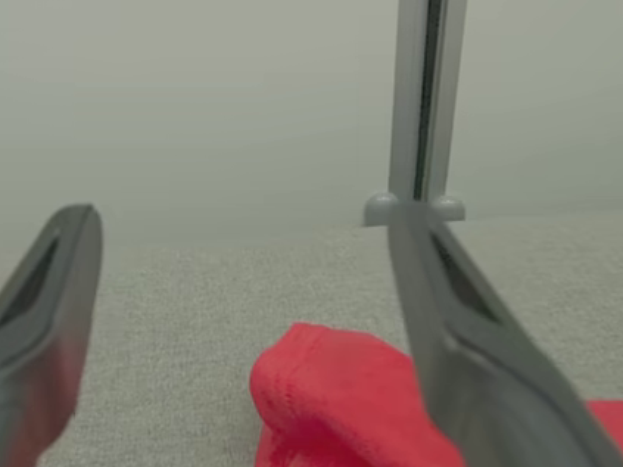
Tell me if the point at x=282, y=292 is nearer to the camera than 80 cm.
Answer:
yes
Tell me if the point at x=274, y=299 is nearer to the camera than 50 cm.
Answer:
yes
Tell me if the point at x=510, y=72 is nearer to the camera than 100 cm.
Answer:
yes
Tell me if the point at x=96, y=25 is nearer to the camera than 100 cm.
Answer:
yes
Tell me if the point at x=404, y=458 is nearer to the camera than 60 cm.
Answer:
yes
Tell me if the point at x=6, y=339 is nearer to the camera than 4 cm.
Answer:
no
